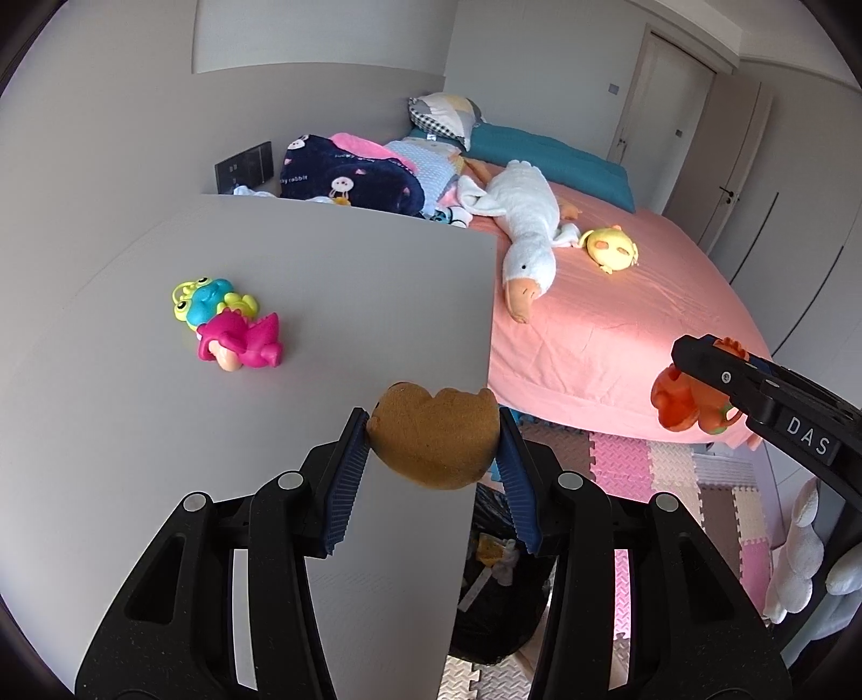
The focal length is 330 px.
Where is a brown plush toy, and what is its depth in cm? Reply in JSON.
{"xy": [438, 441], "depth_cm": 10.1}
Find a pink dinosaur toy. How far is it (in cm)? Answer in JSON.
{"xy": [235, 341], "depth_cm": 19.1}
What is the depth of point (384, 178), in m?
0.567
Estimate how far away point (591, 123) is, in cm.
218.1
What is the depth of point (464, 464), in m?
0.099
